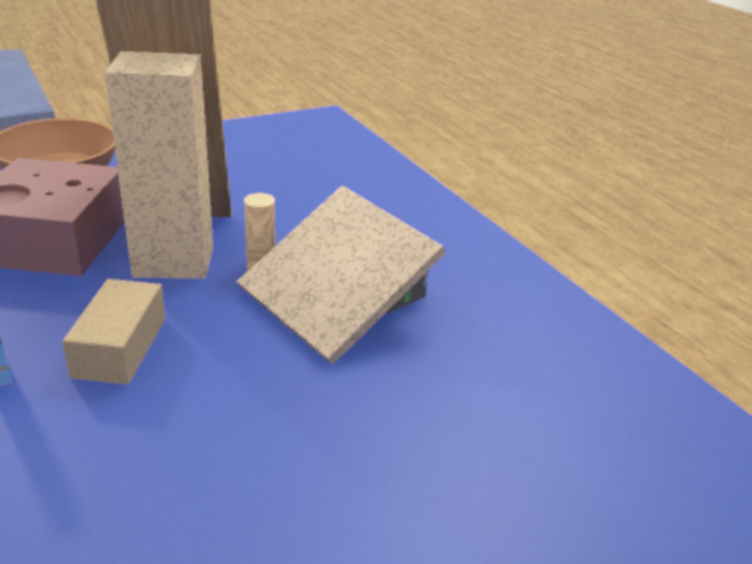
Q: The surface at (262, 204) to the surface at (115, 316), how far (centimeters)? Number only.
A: 13
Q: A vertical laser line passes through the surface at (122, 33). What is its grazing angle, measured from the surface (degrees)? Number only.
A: 18
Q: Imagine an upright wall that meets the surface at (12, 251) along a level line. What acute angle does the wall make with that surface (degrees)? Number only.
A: 0
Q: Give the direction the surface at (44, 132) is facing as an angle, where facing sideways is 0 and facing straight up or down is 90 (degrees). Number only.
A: 24
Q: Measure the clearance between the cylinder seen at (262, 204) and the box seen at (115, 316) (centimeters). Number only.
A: 8
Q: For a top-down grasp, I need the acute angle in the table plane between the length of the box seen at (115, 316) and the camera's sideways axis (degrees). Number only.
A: 85
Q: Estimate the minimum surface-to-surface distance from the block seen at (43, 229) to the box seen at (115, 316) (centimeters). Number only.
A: 5
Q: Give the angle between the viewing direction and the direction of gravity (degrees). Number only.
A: 57
